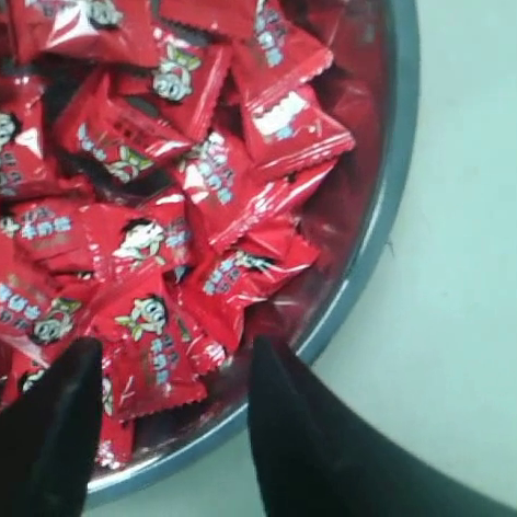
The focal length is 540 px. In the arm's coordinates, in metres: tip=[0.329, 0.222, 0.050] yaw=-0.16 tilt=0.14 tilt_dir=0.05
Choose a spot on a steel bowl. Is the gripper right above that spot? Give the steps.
Steel bowl: at (369, 90)
Spot straight below the gripper: (159, 298)
Offset right in the image ≈ 0.057 m
Offset up in the image ≈ 0.059 m
Image right, in the arm's axes = (cos(yaw), sin(yaw)) = (cos(-0.16), sin(-0.16)) = (0.987, -0.159)
Image up, in the arm's axes = (-sin(yaw), cos(yaw)) = (0.159, 0.987)
Move = offset right × image right + offset up × image up = 0.057 × (0.987, -0.159) + 0.059 × (0.159, 0.987) = (0.066, 0.049) m
New position = tip + move = (0.329, 0.222) + (0.066, 0.049) = (0.395, 0.271) m
Distance to move = √(0.066² + 0.049²) = 0.082 m
Lined up (within 0.02 m)? 0.082 ≥ 0.02, so no
